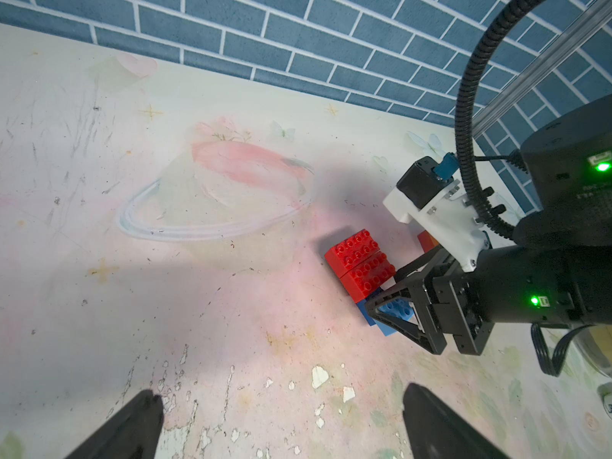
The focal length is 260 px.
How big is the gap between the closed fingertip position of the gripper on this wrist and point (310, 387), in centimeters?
18.0

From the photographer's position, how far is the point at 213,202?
11.85 inches

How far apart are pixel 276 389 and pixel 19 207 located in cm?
28.6

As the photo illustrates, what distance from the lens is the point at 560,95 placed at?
0.633 meters

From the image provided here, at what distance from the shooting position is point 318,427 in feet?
0.762

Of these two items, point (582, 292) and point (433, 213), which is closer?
point (582, 292)

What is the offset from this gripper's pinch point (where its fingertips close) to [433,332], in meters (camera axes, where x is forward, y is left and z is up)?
(0.121, -0.110, -0.022)

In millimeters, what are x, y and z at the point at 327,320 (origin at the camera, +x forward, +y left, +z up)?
(290, -22, -98)

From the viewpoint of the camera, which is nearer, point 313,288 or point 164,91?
point 313,288

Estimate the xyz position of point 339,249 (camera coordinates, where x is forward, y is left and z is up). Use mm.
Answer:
(308, -38, -24)

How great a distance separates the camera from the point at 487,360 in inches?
14.39

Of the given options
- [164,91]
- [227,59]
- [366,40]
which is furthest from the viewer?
[366,40]

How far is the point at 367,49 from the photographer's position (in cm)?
50.4

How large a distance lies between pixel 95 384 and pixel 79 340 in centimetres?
3.5

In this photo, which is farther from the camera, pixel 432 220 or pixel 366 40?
pixel 366 40

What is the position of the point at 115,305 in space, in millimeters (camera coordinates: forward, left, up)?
(209, 169, -63)

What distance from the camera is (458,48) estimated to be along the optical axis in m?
0.560

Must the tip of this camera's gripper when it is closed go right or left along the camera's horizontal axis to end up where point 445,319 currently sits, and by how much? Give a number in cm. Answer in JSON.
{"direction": "right", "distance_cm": 11.7}

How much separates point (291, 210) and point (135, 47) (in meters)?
0.345

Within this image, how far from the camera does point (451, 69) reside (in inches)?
23.49

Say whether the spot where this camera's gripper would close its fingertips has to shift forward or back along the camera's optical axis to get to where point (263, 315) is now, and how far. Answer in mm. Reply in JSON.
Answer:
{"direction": "forward", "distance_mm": 170}

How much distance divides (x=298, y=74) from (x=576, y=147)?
1.494 feet

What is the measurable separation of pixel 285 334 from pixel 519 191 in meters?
0.705

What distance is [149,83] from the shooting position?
13.88 inches

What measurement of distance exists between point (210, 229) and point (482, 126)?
0.780 m

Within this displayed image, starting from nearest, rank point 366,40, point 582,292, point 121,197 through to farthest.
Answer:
point 582,292 < point 121,197 < point 366,40

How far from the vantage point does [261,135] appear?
394mm
